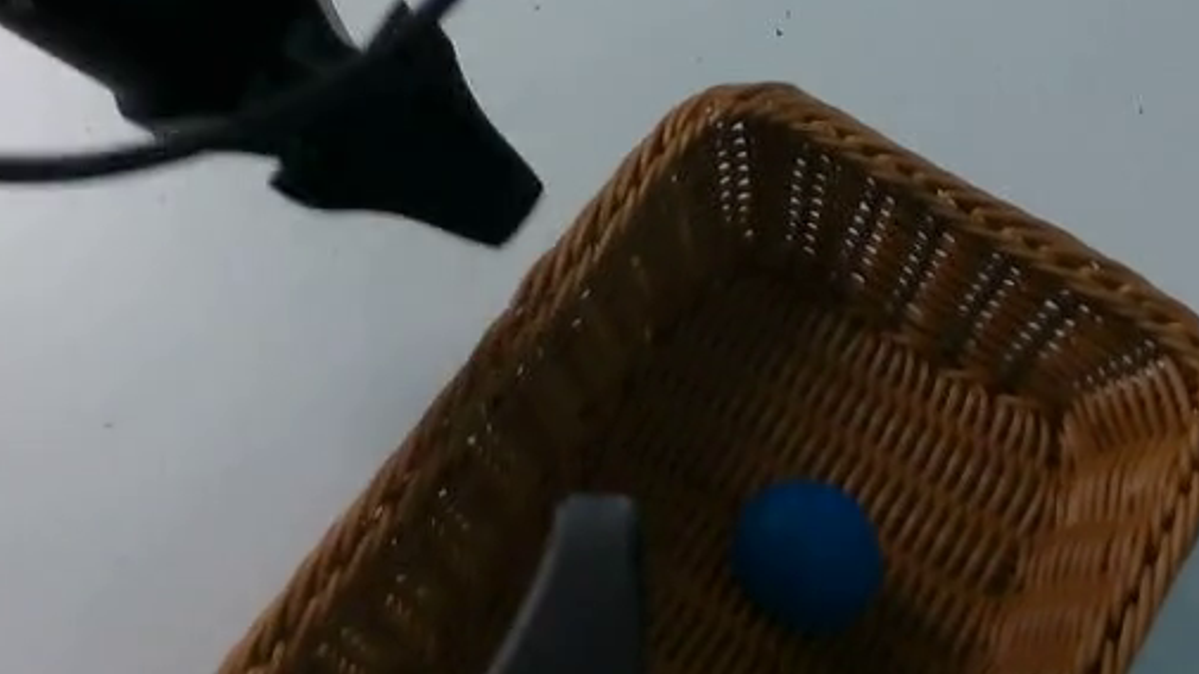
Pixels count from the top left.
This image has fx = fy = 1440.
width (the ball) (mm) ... 46
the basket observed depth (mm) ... 453
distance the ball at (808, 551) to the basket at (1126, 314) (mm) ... 125
